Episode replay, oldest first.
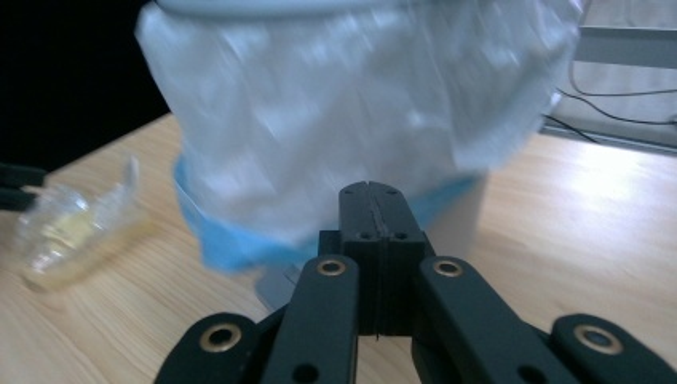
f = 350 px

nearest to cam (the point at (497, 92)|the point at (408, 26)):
the point at (408, 26)
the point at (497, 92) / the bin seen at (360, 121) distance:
7.2cm
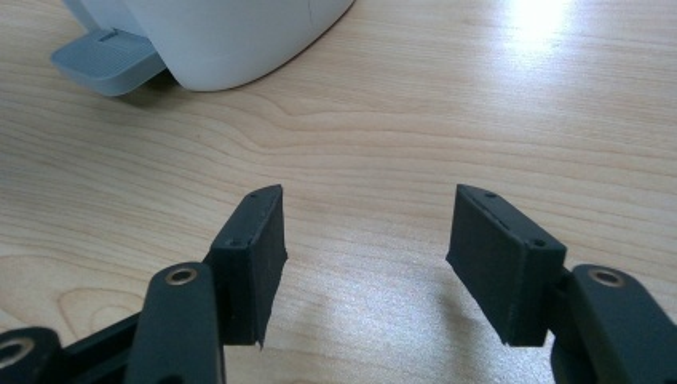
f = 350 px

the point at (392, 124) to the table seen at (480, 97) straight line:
4.7cm
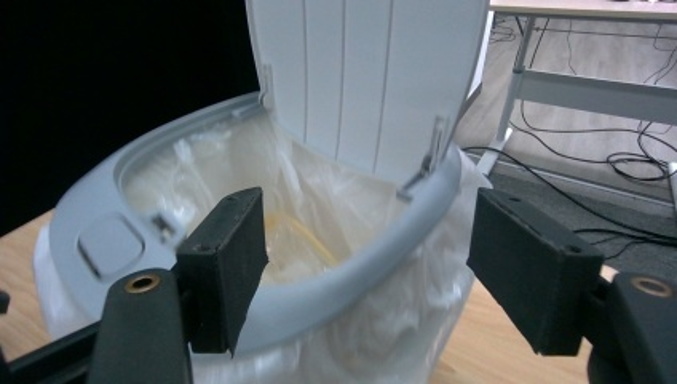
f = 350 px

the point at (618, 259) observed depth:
119.6cm
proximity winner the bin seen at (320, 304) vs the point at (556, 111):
the bin seen at (320, 304)
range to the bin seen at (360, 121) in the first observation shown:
14.3cm
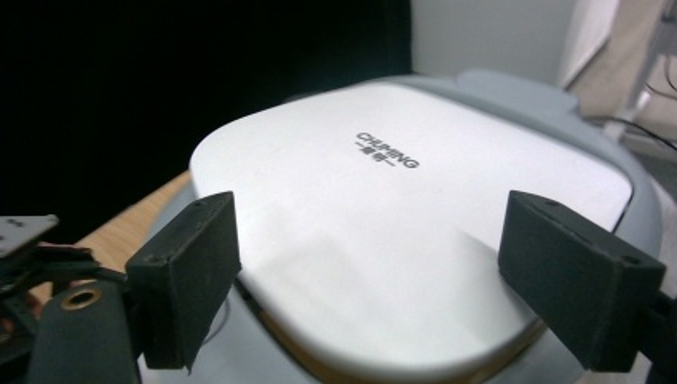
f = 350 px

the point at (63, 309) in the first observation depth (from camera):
33.5cm
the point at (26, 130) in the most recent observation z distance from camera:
85.9cm
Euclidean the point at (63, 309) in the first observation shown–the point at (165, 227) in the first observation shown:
12.2cm
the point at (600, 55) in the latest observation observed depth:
186.7cm
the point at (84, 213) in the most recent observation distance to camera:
102.8cm
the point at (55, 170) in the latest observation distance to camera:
93.6cm
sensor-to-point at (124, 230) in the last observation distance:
55.9cm
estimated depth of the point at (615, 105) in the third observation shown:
145.6cm
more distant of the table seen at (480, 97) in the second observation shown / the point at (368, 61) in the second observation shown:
the point at (368, 61) in the second observation shown
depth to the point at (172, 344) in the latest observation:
6.9cm
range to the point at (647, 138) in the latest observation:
135.6cm
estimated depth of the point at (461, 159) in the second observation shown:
15.1cm
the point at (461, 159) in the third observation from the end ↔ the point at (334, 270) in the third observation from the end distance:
7.4cm
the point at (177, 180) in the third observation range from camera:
24.1cm
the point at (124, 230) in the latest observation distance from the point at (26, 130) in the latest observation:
56.7cm
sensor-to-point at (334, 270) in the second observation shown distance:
12.8cm
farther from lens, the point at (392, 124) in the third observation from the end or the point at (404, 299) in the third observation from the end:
the point at (392, 124) in the third observation from the end
